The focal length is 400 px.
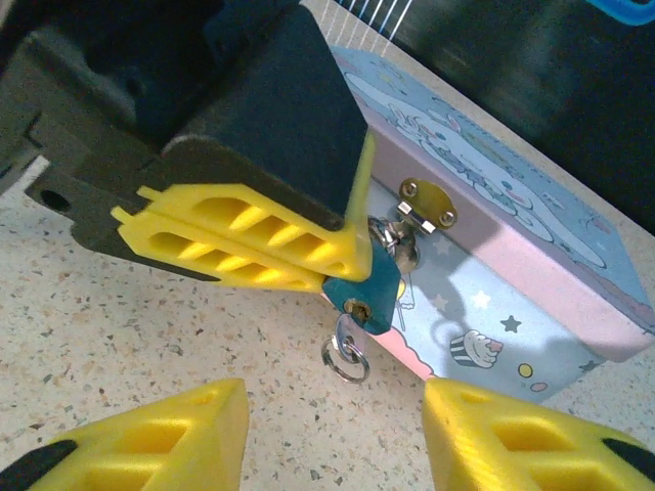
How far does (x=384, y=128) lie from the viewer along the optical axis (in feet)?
0.469

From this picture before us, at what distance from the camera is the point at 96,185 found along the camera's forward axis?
6.7cm

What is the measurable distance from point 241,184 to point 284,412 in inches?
4.61

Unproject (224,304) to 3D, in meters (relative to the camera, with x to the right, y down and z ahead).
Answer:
(-0.047, 0.024, 0.179)

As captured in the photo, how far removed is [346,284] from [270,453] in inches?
3.12

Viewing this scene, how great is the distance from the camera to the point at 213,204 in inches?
3.12

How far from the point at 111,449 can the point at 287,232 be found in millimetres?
50

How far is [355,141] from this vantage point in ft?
0.316

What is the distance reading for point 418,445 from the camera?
6.80 inches

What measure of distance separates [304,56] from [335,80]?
11 mm

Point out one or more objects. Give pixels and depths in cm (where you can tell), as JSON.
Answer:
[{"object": "padlock", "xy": [370, 292], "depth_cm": 11.6}, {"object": "silver key", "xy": [343, 330]}, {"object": "small ring", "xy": [348, 360]}, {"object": "pastel cartoon-printed box", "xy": [512, 307], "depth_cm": 14.2}]

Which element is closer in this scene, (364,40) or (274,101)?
(274,101)

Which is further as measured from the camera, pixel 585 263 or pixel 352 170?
pixel 585 263

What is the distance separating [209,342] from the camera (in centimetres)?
16.5

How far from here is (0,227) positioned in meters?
0.160

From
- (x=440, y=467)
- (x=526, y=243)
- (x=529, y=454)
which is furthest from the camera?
(x=526, y=243)

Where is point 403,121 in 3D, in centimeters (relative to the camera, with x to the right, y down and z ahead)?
(3.1, -5.3, 16.4)

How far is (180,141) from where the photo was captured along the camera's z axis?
0.195ft
